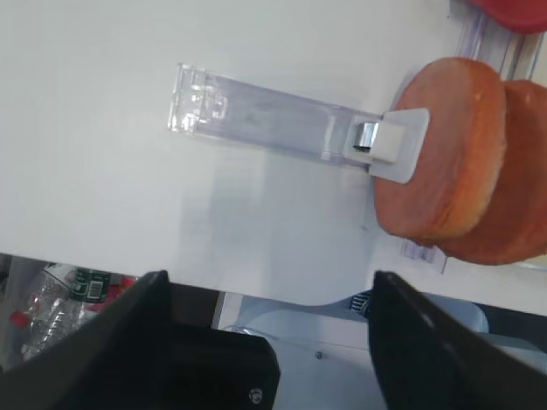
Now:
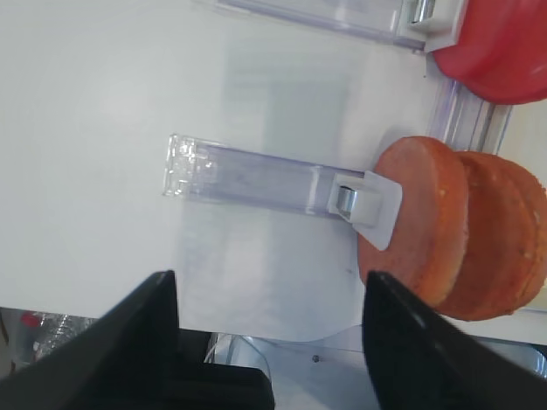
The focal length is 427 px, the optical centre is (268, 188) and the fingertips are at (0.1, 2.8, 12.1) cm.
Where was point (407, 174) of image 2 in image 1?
[435, 95]
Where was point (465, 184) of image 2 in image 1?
[502, 92]
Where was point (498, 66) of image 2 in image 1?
out of view
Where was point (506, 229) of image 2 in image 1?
[542, 154]
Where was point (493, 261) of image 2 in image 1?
[527, 191]
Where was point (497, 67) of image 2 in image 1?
out of view
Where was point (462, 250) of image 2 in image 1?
[499, 161]
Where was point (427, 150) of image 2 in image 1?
[459, 62]
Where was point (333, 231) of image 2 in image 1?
[348, 181]
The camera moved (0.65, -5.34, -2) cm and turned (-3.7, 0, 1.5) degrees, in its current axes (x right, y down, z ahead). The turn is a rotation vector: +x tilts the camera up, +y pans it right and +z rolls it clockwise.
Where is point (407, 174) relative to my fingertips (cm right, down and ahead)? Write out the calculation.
Same point in image 1: (435, 95)
Lens distortion: small
Corrected for the turn = (435, 95) rotated by (3.7, 0, -1.5) degrees = (435, 61)
Disparity in y = 61 - 174 = -113 px
Pixels from centre = 61 - 188 = -127 px
Depth = (focal length × move down - pixels from centre × move ahead) / disparity = (427 × (-5.34) - (-127) × (-2)) / (-113) = (-2280.18 - 254) / (-113) = -2534.18 / (-113) = 22.4 cm
Right of the camera = (x - centre x) × depth / focal length = (407 - 268) × 22.4 / 427 = 7.3 cm
Down from the camera = (y - centre y) × depth / focal length = (174 - 188) × 22.4 / 427 = -0.7 cm
From the fingertips = (right, down, depth) - fingertips = (7.3, -0.7, 22.4) - (0.1, 2.8, 12.1) = (7.2, -3.5, 10.3) cm
Is that point where the fingertips would close? no
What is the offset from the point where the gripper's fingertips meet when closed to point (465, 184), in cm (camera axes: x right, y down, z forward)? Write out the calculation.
Same point in image 1: (502, 92)
Lens distortion: small
Corrected for the turn = (502, 92) rotated by (3.7, 0, -1.5) degrees = (503, 56)
Disparity in y = 56 - 184 = -128 px
Pixels from centre = 56 - 188 = -132 px
Depth = (focal length × move down - pixels from centre × move ahead) / disparity = (427 × (-5.34) - (-132) × (-2)) / (-128) = (-2280.18 - 264) / (-128) = -2544.18 / (-128) = 19.9 cm
Right of the camera = (x - centre x) × depth / focal length = (465 - 268) × 19.9 / 427 = 9.2 cm
Down from the camera = (y - centre y) × depth / focal length = (184 - 188) × 19.9 / 427 = -0.2 cm
From the fingertips = (right, down, depth) - fingertips = (9.2, -0.2, 19.9) - (0.1, 2.8, 12.1) = (9.1, -3.0, 7.8) cm
Is that point where the fingertips would close? no
